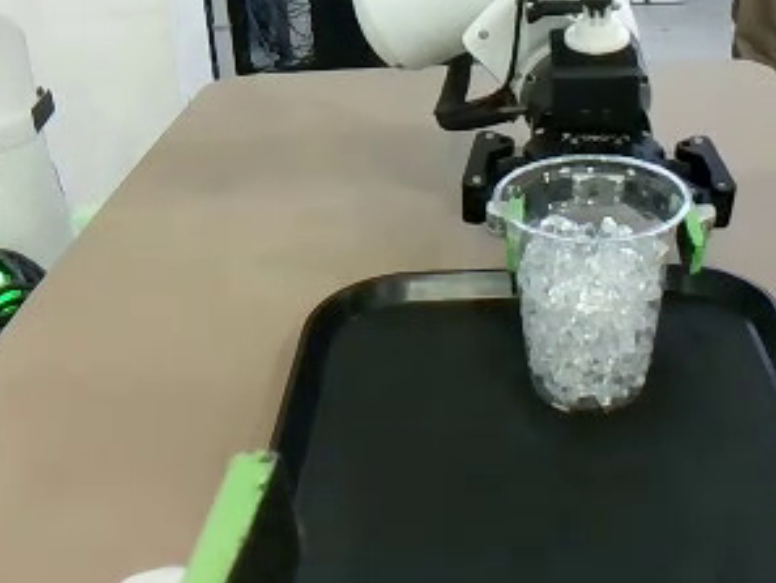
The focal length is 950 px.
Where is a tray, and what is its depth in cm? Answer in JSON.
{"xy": [531, 579], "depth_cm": 33.9}
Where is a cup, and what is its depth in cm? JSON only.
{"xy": [583, 273], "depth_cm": 39.2}
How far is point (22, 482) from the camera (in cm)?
40.2
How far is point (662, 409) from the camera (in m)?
0.428
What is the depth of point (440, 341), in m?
0.497
